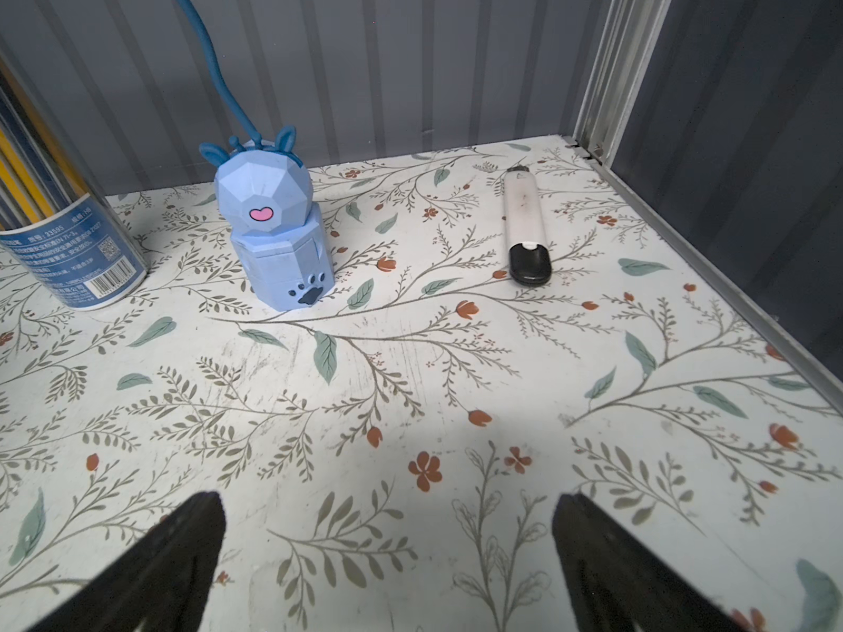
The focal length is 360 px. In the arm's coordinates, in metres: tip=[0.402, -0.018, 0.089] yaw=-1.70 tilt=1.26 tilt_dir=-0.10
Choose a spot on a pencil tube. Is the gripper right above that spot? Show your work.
Pencil tube: pixel (15, 187)
Going straight down, the gripper lands at: (405, 581)
Offset right in the image ≈ -0.233 m
Offset up in the image ≈ 0.169 m
Image right, in the arm's axes = (cos(yaw), sin(yaw)) = (cos(-1.70), sin(-1.70)) = (-0.129, -0.992)
Image up, in the arm's axes = (-sin(yaw), cos(yaw)) = (0.992, -0.129)
Move = offset right × image right + offset up × image up = -0.233 × (-0.129, -0.992) + 0.169 × (0.992, -0.129) = (0.198, 0.209) m
Goal = tip + move = (0.402, -0.018) + (0.198, 0.209) = (0.600, 0.191) m
Distance to move = √(0.198² + 0.209²) = 0.288 m
Lined up (within 0.02 m)? 0.288 ≥ 0.02, so no
